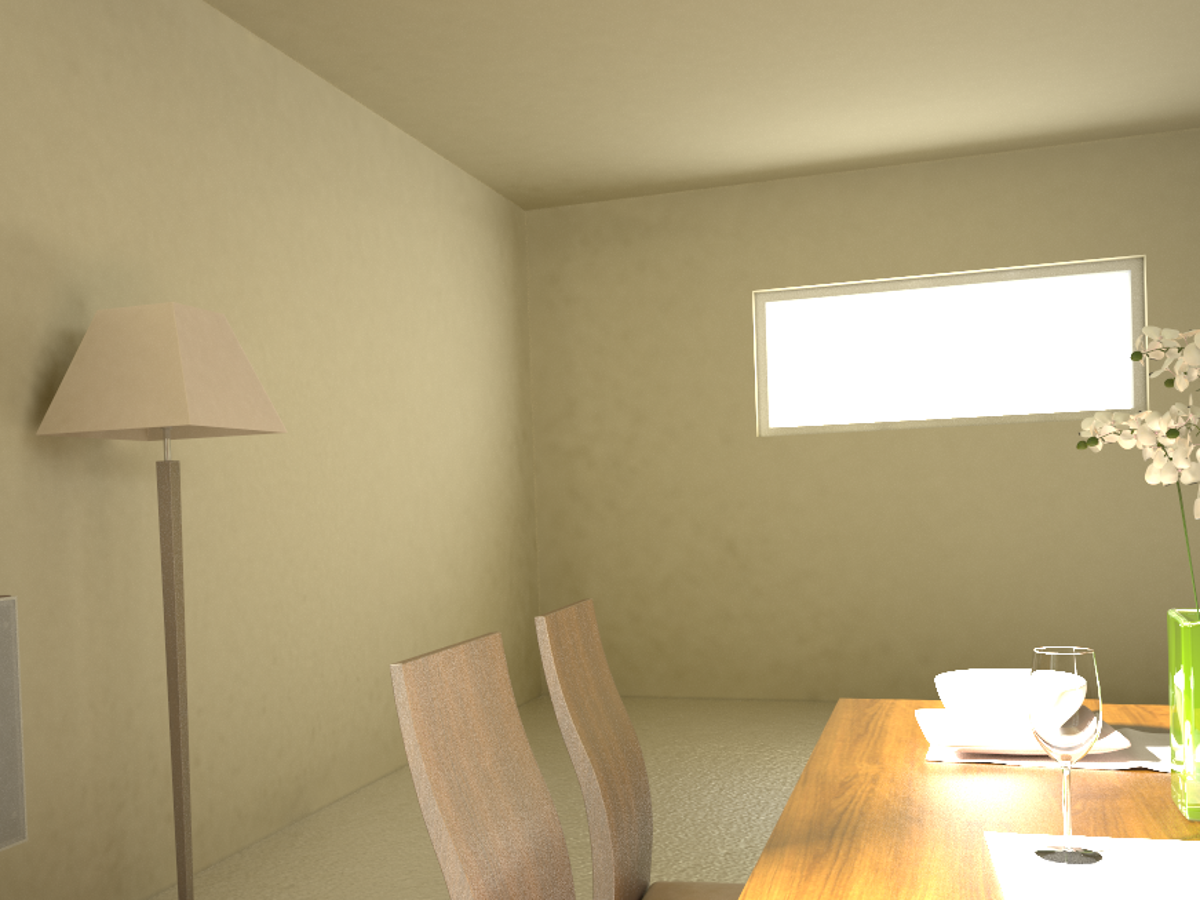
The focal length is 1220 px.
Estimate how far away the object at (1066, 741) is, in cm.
136.5
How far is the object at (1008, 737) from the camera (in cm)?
194.1
